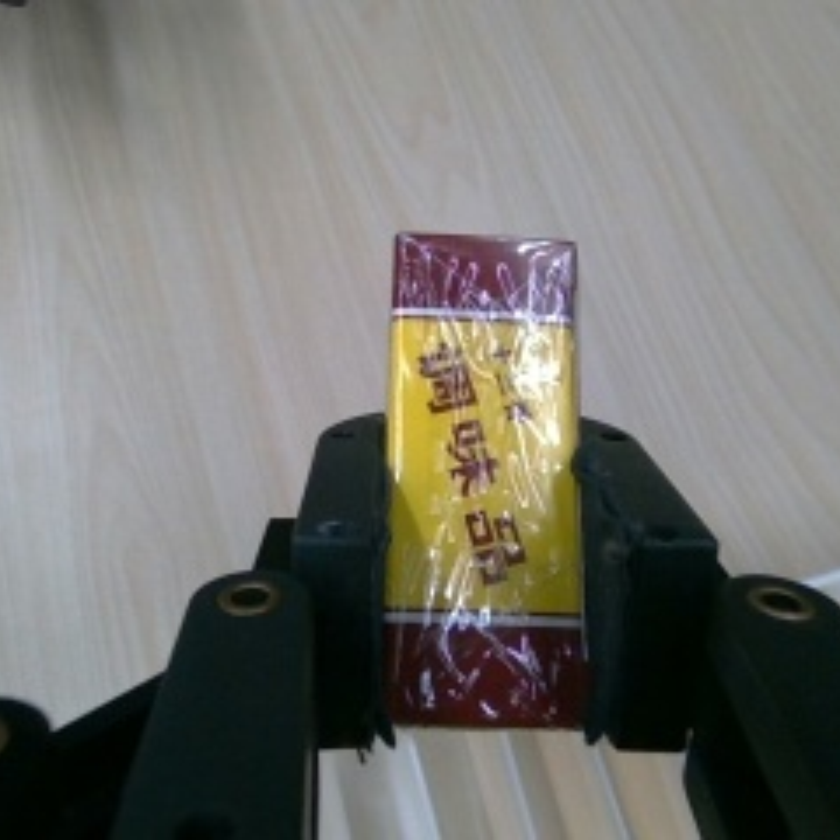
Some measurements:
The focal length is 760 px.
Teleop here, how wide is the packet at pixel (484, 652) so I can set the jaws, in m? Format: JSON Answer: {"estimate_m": 0.022}
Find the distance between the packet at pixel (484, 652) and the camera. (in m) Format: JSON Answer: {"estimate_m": 0.088}
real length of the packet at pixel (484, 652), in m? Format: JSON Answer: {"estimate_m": 0.065}
